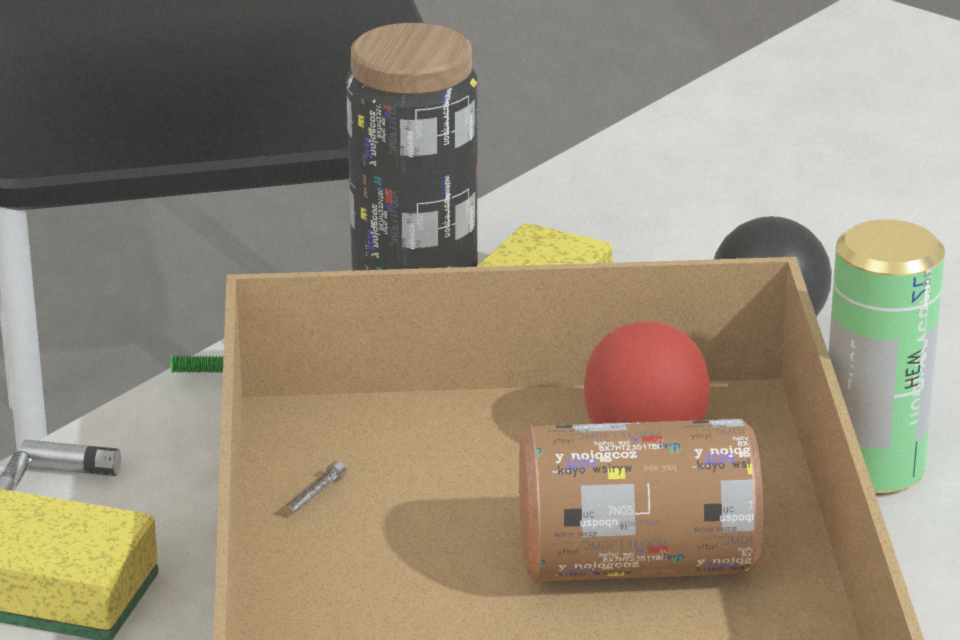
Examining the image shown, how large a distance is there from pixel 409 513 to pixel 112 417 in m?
0.186

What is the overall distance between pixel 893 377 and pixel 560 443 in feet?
0.587

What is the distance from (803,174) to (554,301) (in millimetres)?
308

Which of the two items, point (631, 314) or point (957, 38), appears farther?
point (957, 38)

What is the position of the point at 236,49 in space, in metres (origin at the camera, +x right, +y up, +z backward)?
(-0.227, 0.252, -2.596)

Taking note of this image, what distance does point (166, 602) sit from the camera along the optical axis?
4.369 feet

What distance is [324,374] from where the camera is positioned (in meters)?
1.485

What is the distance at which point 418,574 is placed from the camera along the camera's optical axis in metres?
1.346

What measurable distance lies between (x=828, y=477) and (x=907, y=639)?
7.44 inches

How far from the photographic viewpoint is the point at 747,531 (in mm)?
1304

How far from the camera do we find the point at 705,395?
1413mm

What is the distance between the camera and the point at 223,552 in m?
1.236

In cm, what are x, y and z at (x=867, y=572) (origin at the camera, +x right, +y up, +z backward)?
(17.7, -11.5, -127.5)

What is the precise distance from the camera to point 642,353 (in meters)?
1.400

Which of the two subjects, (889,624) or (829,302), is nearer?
(889,624)

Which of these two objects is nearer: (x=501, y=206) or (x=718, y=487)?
(x=718, y=487)

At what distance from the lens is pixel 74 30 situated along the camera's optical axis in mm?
2635
